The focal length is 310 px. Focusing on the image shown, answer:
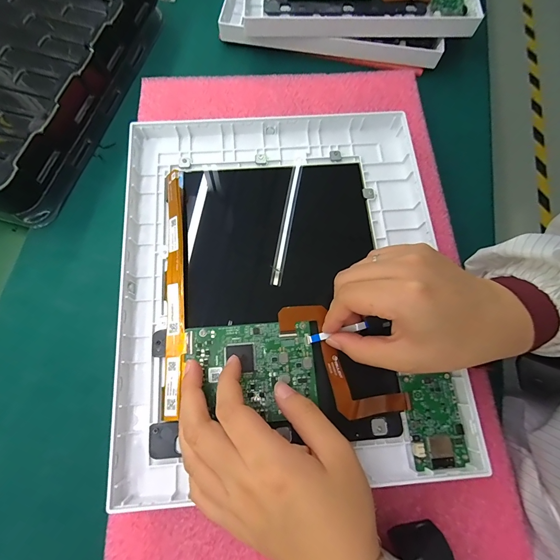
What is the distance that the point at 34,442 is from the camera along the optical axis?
9.26 inches

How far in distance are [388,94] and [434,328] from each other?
27.2 centimetres

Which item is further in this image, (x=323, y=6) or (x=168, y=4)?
(x=168, y=4)

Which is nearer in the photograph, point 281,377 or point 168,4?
point 281,377

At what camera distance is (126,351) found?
0.234 meters

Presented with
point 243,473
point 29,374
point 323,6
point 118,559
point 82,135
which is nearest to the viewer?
point 243,473

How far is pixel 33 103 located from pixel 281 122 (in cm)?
24.9

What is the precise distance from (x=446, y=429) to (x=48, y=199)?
1.292 ft

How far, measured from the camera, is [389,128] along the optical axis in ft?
1.026

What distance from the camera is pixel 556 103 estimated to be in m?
1.356

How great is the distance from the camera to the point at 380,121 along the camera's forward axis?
0.307 metres

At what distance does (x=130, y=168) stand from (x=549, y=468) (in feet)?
1.258

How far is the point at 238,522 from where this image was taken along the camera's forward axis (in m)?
0.175

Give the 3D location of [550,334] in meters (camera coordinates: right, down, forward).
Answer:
(0.174, 0.036, 0.206)

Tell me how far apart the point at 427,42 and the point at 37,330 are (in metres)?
0.490

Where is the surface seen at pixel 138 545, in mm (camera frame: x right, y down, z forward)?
(-97, 181, 207)

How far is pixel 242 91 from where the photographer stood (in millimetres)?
329

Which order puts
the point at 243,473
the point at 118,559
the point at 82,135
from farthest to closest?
the point at 82,135 > the point at 118,559 > the point at 243,473

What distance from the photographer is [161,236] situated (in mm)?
266

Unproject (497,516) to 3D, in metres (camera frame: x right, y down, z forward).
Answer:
(0.156, 0.170, 0.225)

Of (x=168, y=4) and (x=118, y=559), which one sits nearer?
(x=118, y=559)

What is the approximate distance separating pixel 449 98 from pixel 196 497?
1.494 ft

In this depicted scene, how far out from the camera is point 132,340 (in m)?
0.238
